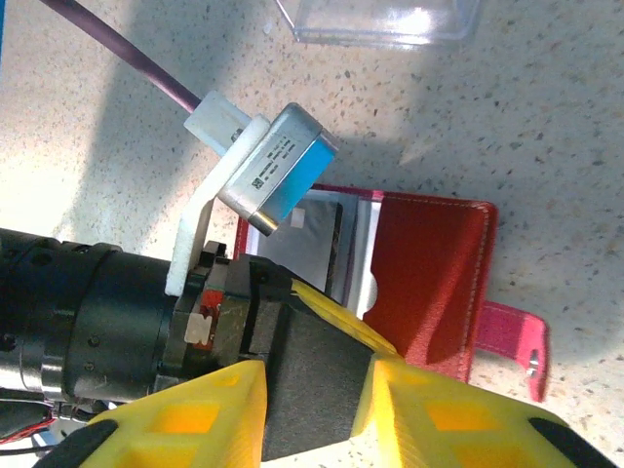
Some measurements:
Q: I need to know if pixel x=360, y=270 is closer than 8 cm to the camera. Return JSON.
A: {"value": false}
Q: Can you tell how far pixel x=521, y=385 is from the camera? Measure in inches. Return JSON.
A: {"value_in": 6.6}
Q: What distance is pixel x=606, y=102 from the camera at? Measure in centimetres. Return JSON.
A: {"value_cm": 15.0}
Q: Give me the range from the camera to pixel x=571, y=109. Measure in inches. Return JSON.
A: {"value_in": 6.1}
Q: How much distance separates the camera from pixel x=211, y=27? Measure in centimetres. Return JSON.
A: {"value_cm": 27.4}
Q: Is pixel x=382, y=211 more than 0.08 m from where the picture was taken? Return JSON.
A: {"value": true}
